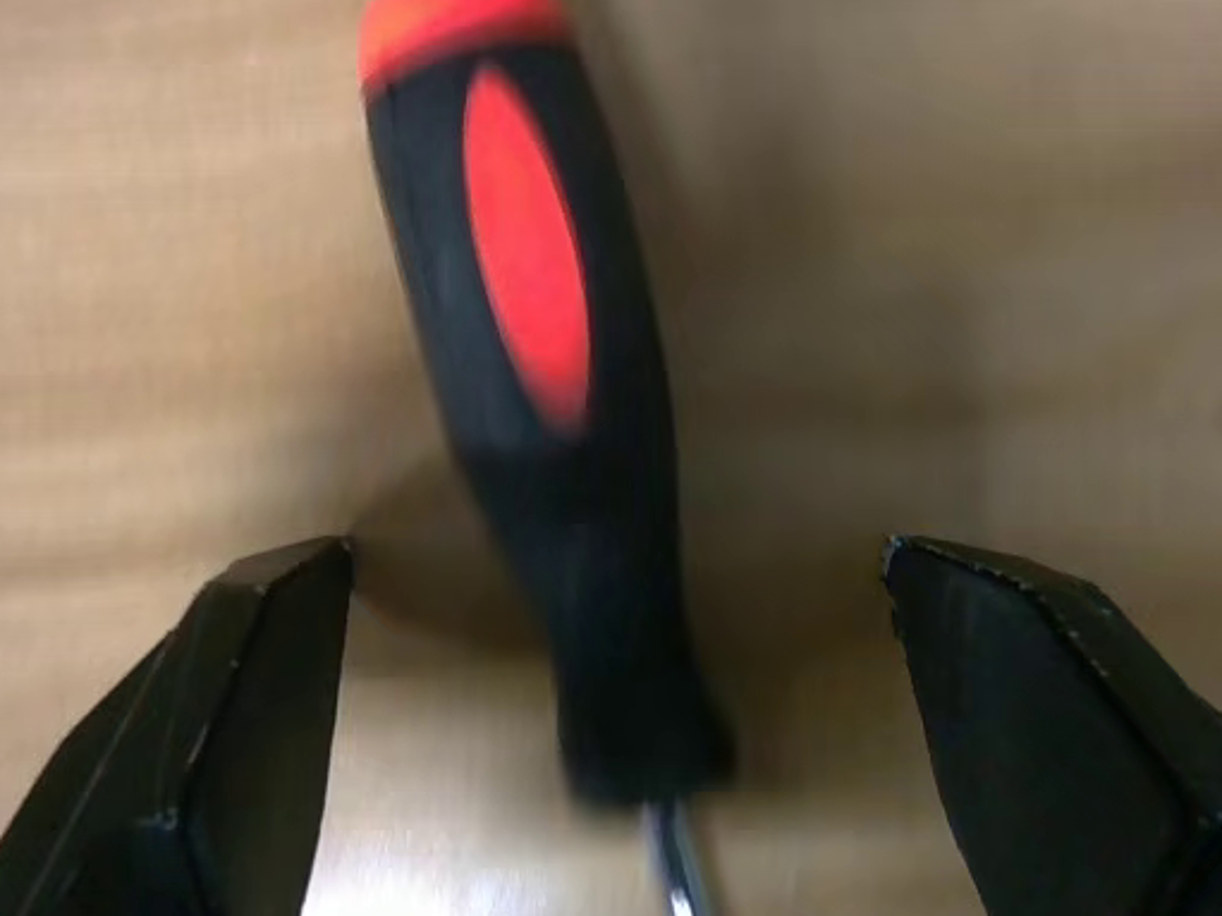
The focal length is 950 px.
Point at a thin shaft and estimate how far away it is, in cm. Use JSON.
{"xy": [687, 905], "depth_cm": 10.4}
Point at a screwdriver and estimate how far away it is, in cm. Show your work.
Pixel: (503, 187)
Edge pixels: (474, 496), (674, 446)
Span in pixels = √((674 − 474)² + (496 − 446)²) = 206 px
Actual span ≈ 2.1 cm
Distance = focal length × actual span ÷ span in pixels = 950 × 2.1 ÷ 206 = 9.7 cm
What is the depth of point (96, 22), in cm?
11.2
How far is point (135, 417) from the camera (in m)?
0.111
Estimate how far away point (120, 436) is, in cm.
11.1
